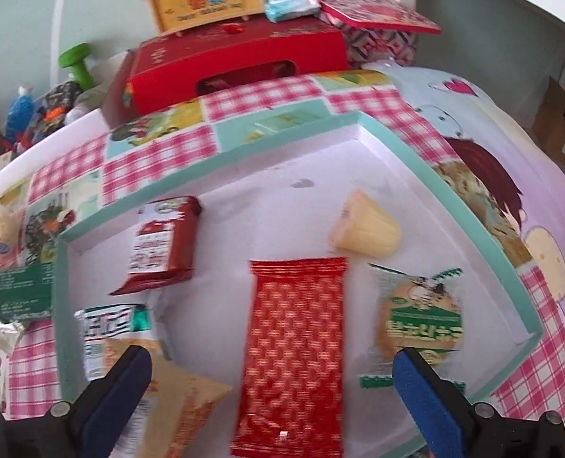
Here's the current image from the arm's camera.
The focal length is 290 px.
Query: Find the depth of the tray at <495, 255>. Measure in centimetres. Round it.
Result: approximately 16 cm
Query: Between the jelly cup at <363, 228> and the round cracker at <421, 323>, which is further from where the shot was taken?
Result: the jelly cup
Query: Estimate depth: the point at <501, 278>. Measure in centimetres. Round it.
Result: approximately 15 cm
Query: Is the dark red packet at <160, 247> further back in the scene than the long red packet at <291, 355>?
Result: yes
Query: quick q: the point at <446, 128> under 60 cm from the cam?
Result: yes
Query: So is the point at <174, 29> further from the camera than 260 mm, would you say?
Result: yes
